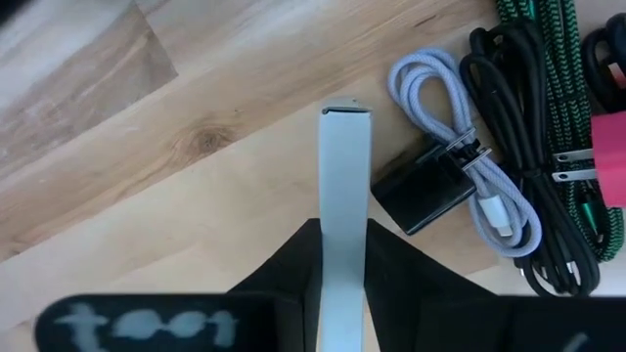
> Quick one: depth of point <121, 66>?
Approx. 0.166 m
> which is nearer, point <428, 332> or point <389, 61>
Point <428, 332>
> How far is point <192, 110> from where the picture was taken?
Approx. 0.171 m
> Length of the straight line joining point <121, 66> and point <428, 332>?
Approx. 0.186 m
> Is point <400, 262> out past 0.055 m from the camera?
Yes
